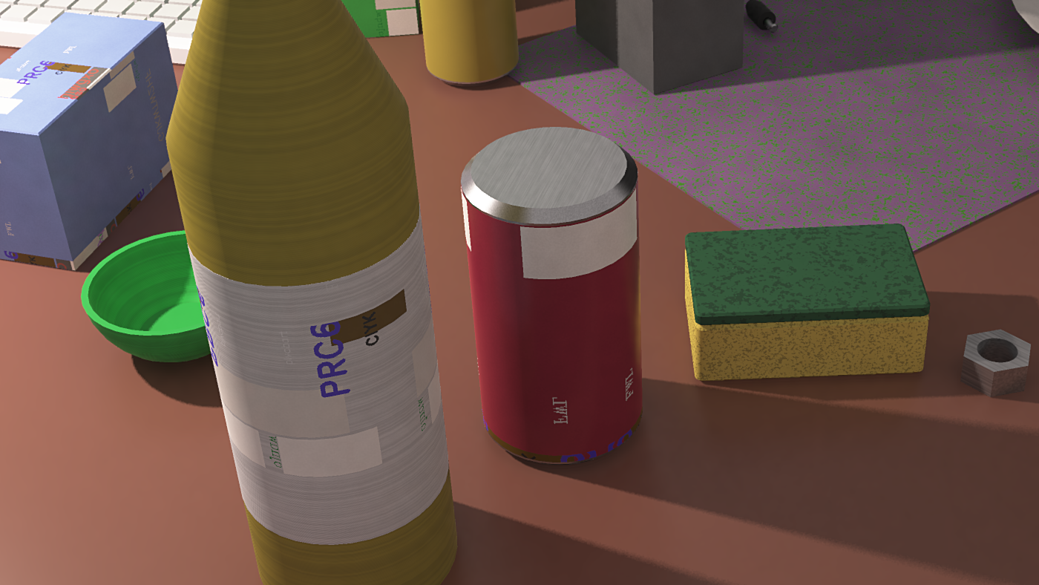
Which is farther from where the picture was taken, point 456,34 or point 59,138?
point 456,34

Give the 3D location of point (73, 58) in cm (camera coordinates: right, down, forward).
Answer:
(-22.0, -11.6, 79.4)

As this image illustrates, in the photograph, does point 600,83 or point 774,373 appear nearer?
point 774,373

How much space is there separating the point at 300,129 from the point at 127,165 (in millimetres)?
364

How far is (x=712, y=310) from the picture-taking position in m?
0.661

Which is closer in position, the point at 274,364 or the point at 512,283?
the point at 274,364

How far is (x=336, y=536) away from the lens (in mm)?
555

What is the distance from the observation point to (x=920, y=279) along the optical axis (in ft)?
2.197

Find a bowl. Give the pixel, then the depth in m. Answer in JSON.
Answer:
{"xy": [148, 300], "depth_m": 0.740}

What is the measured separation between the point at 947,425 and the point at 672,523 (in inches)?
4.90

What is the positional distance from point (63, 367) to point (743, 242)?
0.306m

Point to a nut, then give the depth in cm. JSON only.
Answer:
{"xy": [995, 363], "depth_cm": 65.8}

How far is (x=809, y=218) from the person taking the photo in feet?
2.542

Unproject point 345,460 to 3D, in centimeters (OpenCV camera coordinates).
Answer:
(-5.8, 5.6, 53.6)

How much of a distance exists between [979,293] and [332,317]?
0.343 metres

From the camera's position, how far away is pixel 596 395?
621 mm

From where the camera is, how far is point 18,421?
68.7cm

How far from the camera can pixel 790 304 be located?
2.167 feet

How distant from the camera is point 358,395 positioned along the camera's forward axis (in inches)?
20.58
